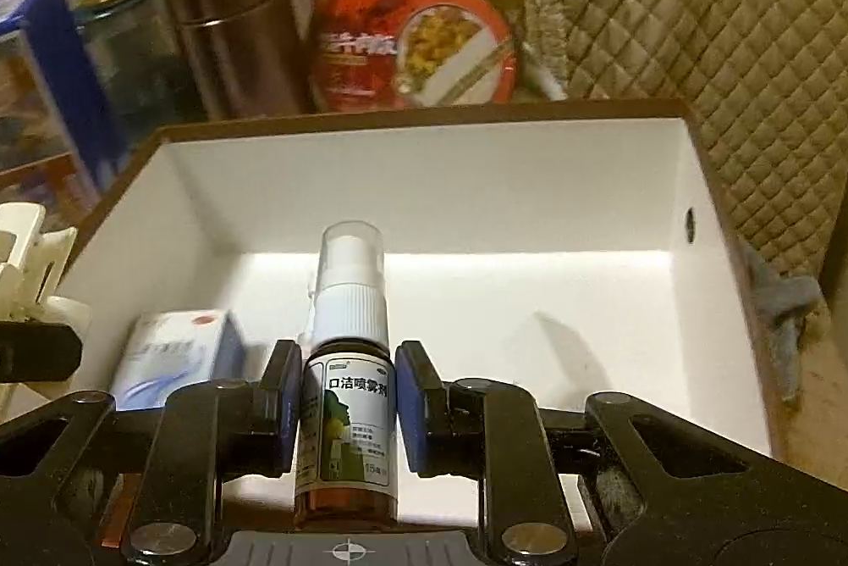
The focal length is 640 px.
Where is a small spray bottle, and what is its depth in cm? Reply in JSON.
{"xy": [347, 426], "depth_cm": 11.1}
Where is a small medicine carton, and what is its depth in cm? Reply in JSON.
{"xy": [173, 350], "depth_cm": 35.8}
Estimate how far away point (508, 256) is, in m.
0.417
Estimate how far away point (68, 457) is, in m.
0.071
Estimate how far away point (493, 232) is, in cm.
40.9
